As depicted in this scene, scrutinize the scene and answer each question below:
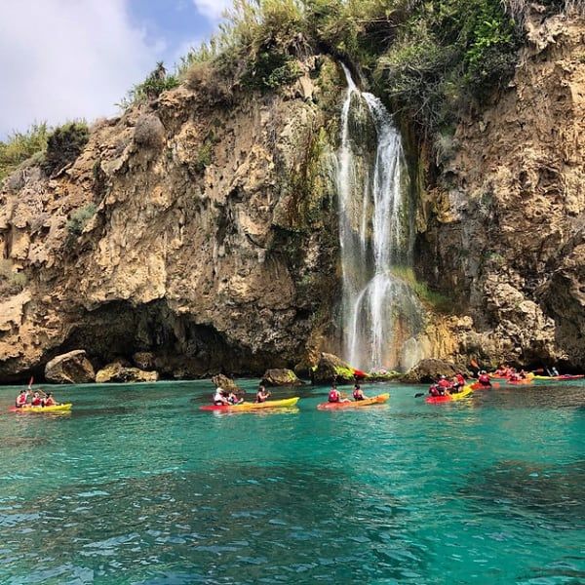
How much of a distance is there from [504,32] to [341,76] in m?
9.75

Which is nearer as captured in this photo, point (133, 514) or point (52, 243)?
point (133, 514)

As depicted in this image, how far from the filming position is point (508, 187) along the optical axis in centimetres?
2870

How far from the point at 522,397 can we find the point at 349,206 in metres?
15.7

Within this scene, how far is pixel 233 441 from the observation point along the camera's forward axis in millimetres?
15453

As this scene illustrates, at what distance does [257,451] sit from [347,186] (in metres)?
22.1

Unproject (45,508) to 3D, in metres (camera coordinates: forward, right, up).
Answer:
(9.67, -4.02, -3.52)

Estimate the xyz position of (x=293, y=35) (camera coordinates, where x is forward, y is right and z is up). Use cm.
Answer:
(3584, 9, 1550)

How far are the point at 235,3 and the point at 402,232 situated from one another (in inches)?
710

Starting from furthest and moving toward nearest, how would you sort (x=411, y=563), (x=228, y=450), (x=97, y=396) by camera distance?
(x=97, y=396) > (x=228, y=450) > (x=411, y=563)

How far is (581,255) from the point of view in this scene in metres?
25.4

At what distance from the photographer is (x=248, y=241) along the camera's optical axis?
33594mm

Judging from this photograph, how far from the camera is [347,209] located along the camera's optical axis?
33188mm

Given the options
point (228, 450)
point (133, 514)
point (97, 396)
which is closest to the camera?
point (133, 514)

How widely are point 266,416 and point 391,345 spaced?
1251 centimetres

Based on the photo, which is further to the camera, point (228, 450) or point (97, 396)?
point (97, 396)

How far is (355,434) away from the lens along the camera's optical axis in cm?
1552

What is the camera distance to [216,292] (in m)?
34.8

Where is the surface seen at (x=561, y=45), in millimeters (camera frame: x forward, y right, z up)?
(28141, 12724, 11708)

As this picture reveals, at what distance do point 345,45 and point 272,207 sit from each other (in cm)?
1147

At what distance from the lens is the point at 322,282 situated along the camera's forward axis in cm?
3338

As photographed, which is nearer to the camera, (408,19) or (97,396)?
(97,396)

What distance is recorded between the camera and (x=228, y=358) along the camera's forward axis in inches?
1499
